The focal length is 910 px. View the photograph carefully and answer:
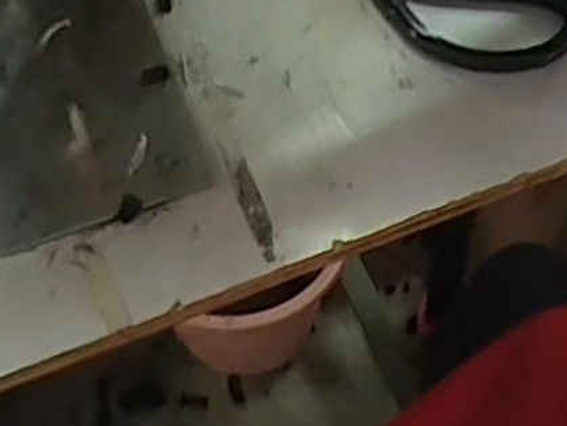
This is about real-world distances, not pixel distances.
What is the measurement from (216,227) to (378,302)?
57.7 cm

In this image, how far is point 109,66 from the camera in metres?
0.408

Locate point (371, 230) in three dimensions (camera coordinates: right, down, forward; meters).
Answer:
(0.036, 0.007, 0.370)

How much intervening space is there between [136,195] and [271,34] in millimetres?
101

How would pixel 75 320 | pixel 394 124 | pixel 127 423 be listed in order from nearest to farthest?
pixel 75 320 < pixel 394 124 < pixel 127 423

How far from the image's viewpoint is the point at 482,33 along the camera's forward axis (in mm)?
411

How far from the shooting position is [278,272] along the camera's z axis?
0.365 meters

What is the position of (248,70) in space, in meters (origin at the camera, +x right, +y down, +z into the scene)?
(-0.016, -0.063, 0.408)

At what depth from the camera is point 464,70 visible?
406 mm

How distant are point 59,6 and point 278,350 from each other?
0.674 m

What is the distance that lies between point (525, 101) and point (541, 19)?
0.134 ft

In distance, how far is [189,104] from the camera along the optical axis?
0.400 m

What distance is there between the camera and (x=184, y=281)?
36.2 cm

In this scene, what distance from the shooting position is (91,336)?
353 mm

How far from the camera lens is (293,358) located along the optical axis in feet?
3.421

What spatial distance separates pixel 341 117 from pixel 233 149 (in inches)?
1.92

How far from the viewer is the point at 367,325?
0.936 metres

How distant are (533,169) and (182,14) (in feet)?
0.572

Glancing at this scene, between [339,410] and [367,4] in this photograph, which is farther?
[339,410]

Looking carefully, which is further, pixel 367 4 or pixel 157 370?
pixel 157 370

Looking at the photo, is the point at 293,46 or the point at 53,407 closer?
the point at 293,46

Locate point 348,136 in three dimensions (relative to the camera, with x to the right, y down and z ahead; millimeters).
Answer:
(28, -33, 390)

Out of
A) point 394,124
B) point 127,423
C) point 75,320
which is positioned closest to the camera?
point 75,320
